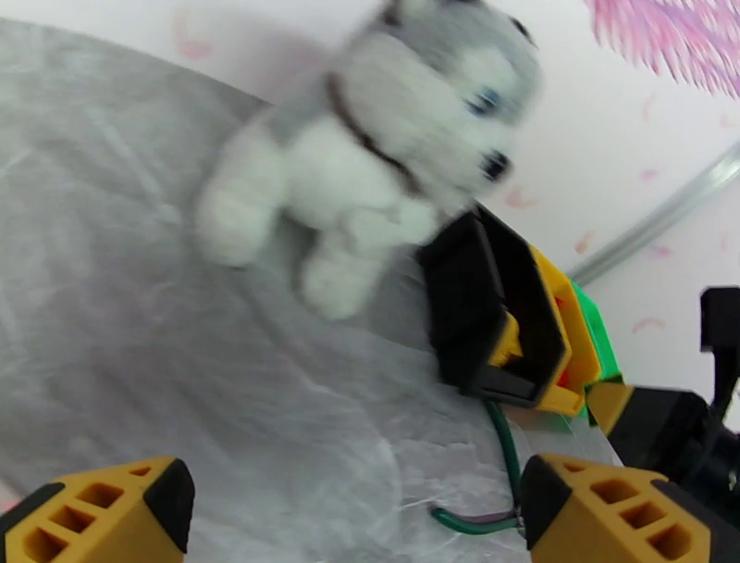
The gripper, to aim squarely at the plush husky, must move in the image up.
The photo places the plush husky at a depth of 196 millimetres.
